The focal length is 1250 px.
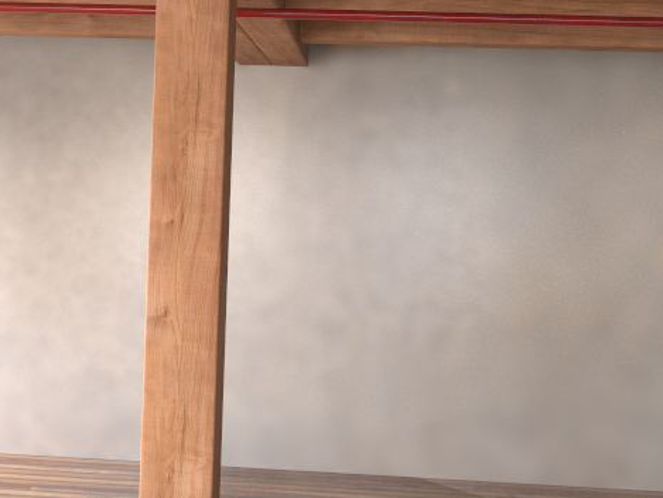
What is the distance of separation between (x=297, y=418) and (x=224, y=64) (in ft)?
17.1

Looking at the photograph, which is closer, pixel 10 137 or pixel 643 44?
pixel 643 44

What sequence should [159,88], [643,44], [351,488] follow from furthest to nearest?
[351,488], [643,44], [159,88]

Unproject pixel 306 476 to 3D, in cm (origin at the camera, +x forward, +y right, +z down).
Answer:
(957, -20, 170)

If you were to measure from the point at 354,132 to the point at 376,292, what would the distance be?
1226 millimetres

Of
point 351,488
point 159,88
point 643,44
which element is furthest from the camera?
point 351,488

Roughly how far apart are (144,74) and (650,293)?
4158 millimetres

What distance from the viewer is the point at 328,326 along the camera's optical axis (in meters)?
9.64

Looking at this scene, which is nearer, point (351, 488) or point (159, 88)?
point (159, 88)

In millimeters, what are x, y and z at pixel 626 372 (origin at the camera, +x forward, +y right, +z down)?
(9617, 2192, 911)

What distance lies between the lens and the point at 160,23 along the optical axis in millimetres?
4862

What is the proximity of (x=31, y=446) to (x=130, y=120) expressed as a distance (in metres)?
2.65

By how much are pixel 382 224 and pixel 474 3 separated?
3.48 meters

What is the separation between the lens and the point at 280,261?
31.6ft

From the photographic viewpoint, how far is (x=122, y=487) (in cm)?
896

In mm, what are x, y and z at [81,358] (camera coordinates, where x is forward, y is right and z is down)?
(9701, -1944, 851)

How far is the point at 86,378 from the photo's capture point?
971 cm

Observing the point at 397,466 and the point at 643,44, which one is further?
the point at 397,466

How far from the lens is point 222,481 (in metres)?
9.27

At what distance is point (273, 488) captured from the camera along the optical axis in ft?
30.0

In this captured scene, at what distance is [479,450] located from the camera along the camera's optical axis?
9680 millimetres

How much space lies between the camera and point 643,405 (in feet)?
31.6

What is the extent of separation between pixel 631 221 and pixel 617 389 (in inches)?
49.6
